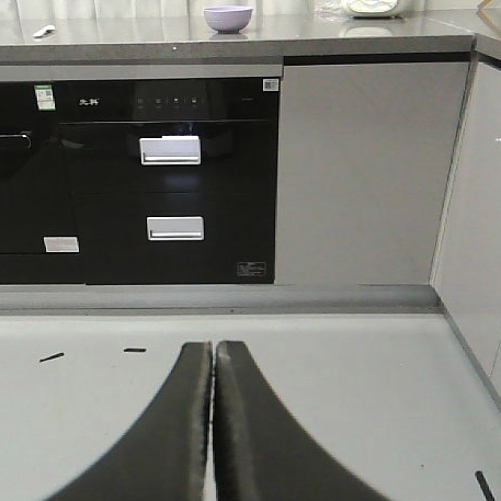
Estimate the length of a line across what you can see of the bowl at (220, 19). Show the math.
True size ≈ 11.4 cm
Endpoints: (205, 19), (249, 19)
Size in the image = 249 - 205 = 44 px
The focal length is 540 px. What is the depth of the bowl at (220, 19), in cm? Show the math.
Distance = focal length · true size / size in the image = 540 · 11.4 / 44 = 139.9 cm
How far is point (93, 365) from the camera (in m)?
1.52
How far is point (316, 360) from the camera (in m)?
1.51
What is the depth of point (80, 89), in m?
1.42
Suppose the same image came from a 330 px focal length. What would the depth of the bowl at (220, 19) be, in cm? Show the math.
Distance = focal length · true size / size in the image = 330 · 11.4 / 44 = 85.5 cm
